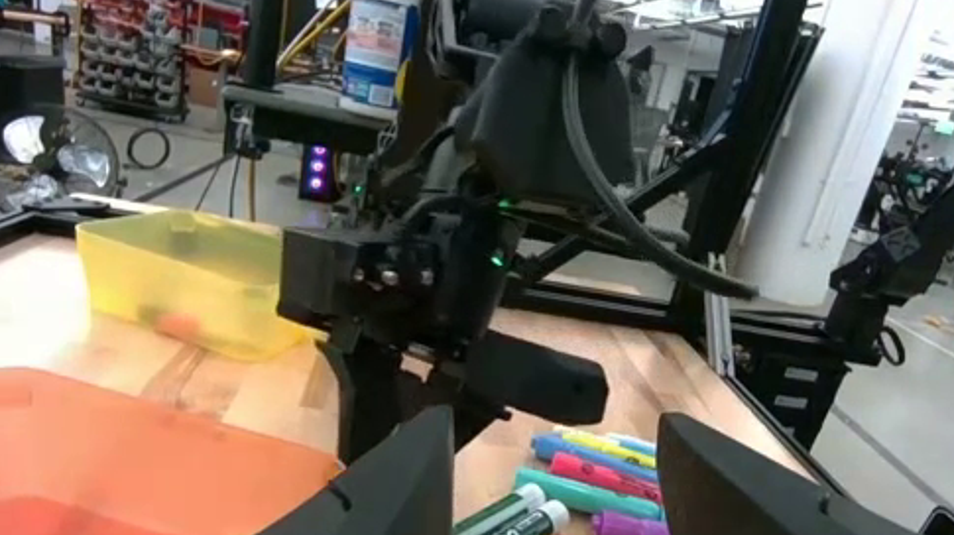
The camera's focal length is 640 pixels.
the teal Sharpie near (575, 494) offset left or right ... right by 1.3 in
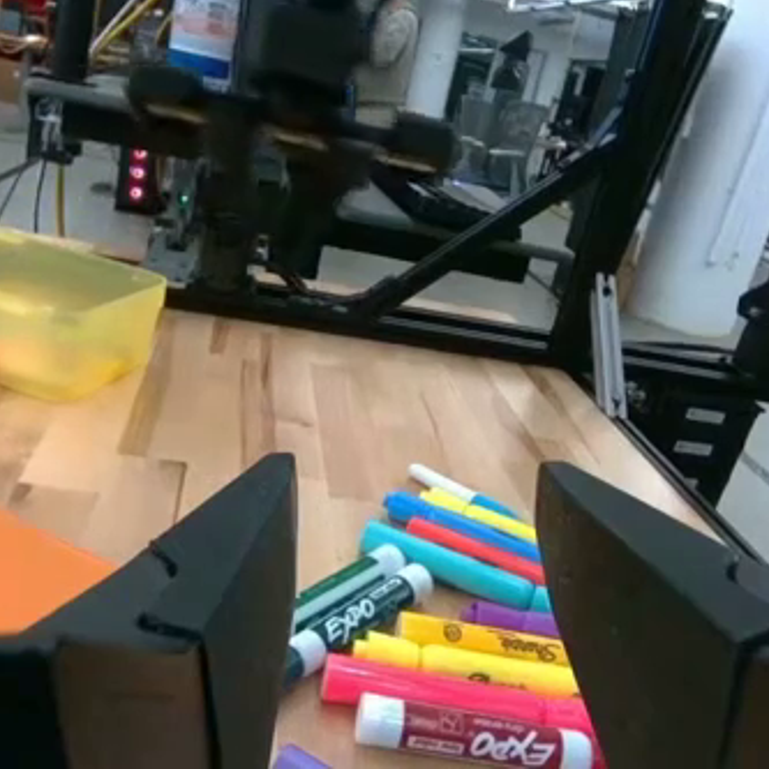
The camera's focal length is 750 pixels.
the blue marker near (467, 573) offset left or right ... right by 1.8 in
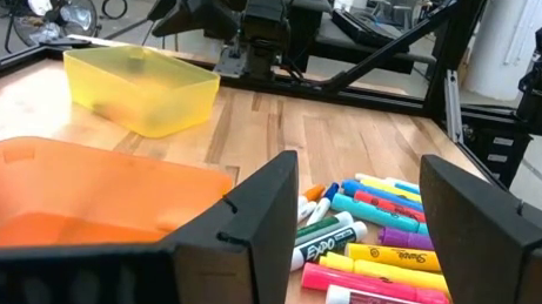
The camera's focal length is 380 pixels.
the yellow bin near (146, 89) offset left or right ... left by 9.2 in
